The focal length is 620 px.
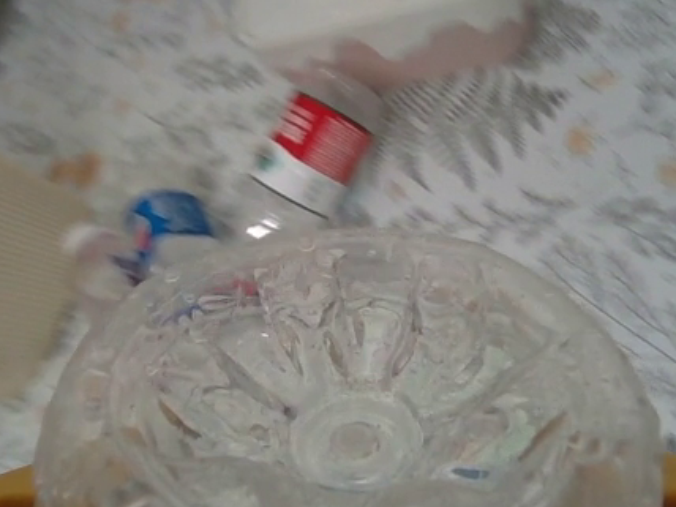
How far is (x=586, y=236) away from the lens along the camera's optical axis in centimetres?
36.9

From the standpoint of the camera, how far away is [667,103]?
0.367 m

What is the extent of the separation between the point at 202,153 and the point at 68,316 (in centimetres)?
18.4

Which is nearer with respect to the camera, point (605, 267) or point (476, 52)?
point (605, 267)

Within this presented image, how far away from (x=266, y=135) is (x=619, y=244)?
0.280 meters

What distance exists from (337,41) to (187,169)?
19.6 cm

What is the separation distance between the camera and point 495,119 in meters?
0.415

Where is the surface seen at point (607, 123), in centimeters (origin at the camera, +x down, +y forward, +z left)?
(-8.1, 38.0, -16.8)

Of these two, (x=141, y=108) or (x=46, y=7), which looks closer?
(x=141, y=108)

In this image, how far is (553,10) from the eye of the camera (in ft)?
1.369

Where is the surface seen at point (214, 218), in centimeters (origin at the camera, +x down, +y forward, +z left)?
(-2.8, 50.3, 9.9)

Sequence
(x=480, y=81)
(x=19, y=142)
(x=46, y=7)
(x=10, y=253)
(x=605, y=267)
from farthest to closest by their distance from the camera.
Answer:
(x=46, y=7) > (x=19, y=142) > (x=10, y=253) > (x=480, y=81) > (x=605, y=267)

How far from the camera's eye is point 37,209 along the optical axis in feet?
1.662

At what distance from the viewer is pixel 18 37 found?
0.709 m

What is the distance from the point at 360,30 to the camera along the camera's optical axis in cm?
38.7

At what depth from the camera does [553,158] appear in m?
0.390

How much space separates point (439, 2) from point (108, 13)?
1.398 feet

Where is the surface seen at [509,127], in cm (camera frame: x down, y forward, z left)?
(-8.4, 40.9, -11.4)

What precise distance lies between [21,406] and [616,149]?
1.685ft

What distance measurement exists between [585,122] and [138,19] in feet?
1.479

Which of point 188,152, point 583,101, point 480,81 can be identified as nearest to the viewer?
point 583,101

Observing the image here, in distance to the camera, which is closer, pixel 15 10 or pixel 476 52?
pixel 476 52

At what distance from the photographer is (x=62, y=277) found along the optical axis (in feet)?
1.746
